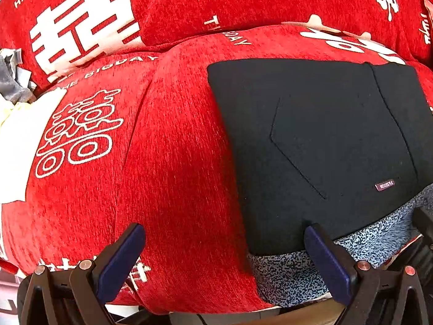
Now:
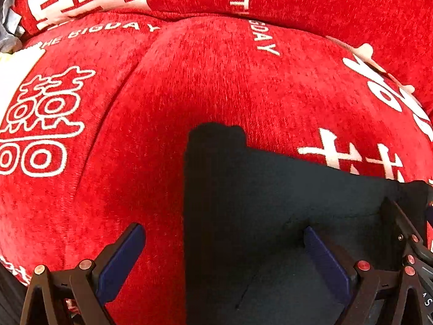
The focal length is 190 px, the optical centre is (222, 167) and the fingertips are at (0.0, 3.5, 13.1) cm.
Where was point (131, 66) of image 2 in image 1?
[148, 81]
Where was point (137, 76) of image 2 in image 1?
[156, 83]
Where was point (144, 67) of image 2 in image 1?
[160, 77]
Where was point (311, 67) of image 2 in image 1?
[276, 43]
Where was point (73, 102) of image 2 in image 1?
[109, 109]
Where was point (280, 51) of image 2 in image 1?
[251, 42]
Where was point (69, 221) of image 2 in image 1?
[119, 186]
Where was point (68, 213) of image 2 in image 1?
[118, 179]
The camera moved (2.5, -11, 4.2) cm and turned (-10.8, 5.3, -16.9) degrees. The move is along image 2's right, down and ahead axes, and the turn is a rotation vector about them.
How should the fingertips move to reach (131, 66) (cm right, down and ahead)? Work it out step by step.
Match in image 1: (148, 81)
Lens distortion: noticeable, but triangulation still works here
Without the rotation = (148, 81) rotated by (10.8, -5.3, 16.9) degrees = (155, 4)
Disparity in y = 4 − 66 = -62 px
Pixels from centre = 4 − 167 = -163 px
Depth = (focal length × move down − pixels from centre × move ahead) ÷ disparity = (190 × (-11) − (-163) × 4.2) ÷ (-62) = (-2090 − (-684.6)) ÷ (-62) = -1405.4 ÷ (-62) = 22.7 cm
Right of the camera ≈ -13.4 cm
Down from the camera ≈ -15.0 cm
Offset = (right, down, depth) − fingertips = (-13.4, -15.0, 22.7) − (0.0, 3.5, 13.1) = (-13.4, -18.5, 9.6) cm
Would closing now pinch that exact spot? no
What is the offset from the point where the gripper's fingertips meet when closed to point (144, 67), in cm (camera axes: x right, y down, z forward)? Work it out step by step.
Match in image 1: (160, 77)
Lens distortion: too large to triangulate
Estimated depth ≈ 20.9 cm
Right of the camera ≈ -10.1 cm
Down from the camera ≈ -13.2 cm
Offset = (right, down, depth) − fingertips = (-10.1, -13.2, 20.9) − (0.0, 3.5, 13.1) = (-10.1, -16.7, 7.8) cm
Would closing now pinch that exact spot? no
